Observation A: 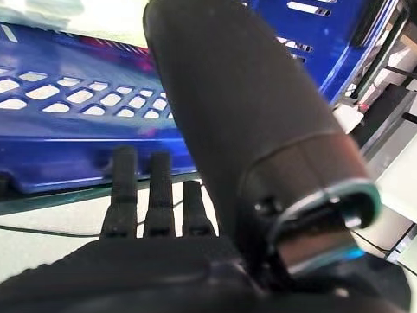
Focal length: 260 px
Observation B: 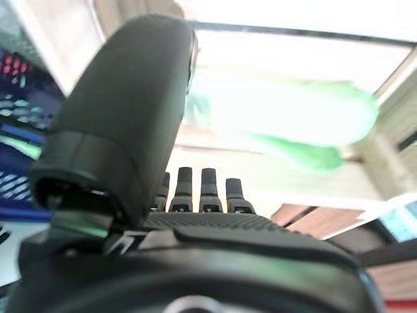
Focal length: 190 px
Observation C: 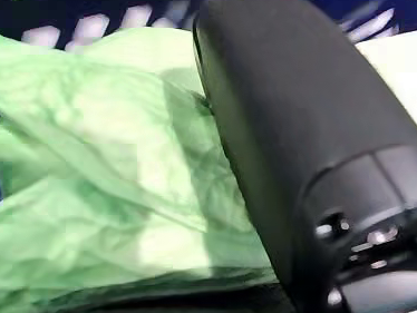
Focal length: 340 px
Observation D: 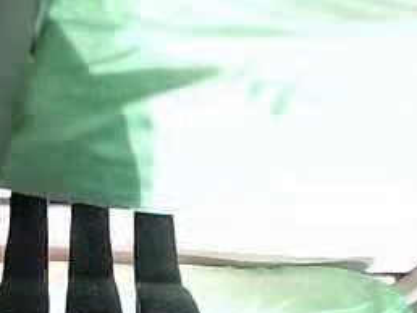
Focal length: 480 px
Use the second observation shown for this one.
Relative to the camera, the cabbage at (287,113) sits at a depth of 0.242 meters.
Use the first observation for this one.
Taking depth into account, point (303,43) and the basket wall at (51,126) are 0.321 meters apart.
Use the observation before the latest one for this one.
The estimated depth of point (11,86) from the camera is 0.094 meters.
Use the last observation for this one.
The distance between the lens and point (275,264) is 0.322 meters.
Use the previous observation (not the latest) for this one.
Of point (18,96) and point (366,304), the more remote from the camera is point (18,96).
